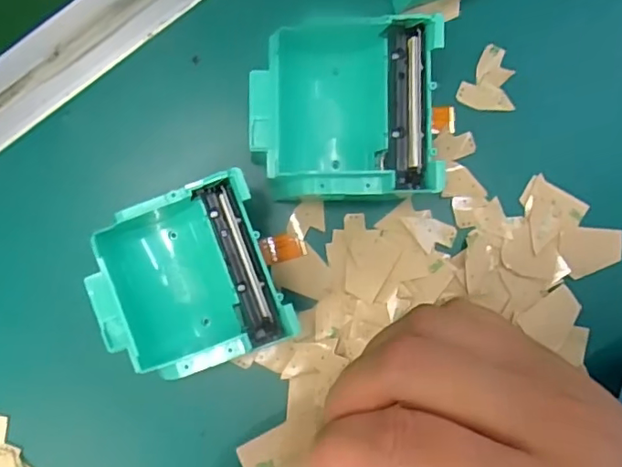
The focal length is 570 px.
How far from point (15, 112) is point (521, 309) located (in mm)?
257

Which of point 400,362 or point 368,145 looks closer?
point 400,362

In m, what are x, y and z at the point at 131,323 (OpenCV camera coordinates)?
(-0.076, 0.038, 0.238)

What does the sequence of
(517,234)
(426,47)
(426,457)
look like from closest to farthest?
(426,457)
(426,47)
(517,234)

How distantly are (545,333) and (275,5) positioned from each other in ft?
0.647

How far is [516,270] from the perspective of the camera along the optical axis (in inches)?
10.32

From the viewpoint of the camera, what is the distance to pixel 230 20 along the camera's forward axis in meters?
0.269

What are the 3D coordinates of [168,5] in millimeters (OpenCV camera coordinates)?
(-68, -109, 273)

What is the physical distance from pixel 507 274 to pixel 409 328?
101 millimetres

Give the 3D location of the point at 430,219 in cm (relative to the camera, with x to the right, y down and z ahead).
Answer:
(5.6, -0.6, 26.7)

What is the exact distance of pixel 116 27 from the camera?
0.273 metres

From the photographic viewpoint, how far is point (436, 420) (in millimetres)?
156

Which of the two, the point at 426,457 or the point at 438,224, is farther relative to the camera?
the point at 438,224

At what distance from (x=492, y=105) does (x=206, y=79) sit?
136 mm

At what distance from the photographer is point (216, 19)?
270 millimetres

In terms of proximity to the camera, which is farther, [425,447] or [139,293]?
[139,293]

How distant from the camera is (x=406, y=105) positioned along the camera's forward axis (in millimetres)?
237

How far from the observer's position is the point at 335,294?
0.263 meters

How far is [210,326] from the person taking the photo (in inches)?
10.26

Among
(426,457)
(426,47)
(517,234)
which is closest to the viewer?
(426,457)

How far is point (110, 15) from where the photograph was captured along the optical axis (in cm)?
27.3

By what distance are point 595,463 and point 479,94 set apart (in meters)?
0.176
